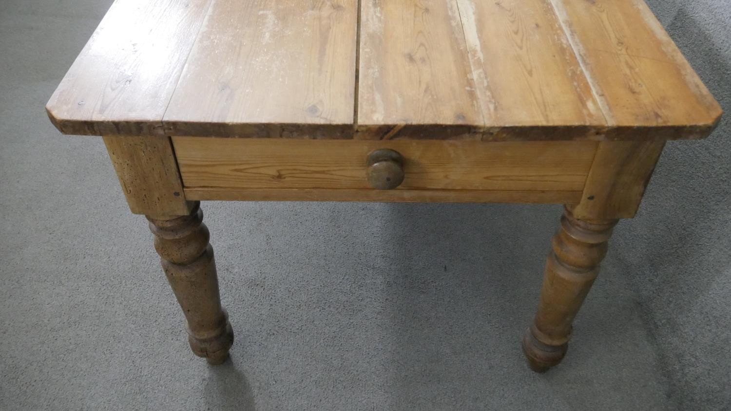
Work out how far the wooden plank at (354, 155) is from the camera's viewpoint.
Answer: The range from the camera to the wooden plank at (354, 155) is 108.4 centimeters.
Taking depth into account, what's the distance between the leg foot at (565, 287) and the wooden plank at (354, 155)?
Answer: The actual distance between the leg foot at (565, 287) and the wooden plank at (354, 155) is close to 39.6 centimeters.
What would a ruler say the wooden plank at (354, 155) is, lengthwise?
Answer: The longest side of the wooden plank at (354, 155) is approximately 54.1 centimeters.
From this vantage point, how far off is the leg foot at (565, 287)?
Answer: In this image, the depth of the leg foot at (565, 287) is roughly 124.1 centimeters.
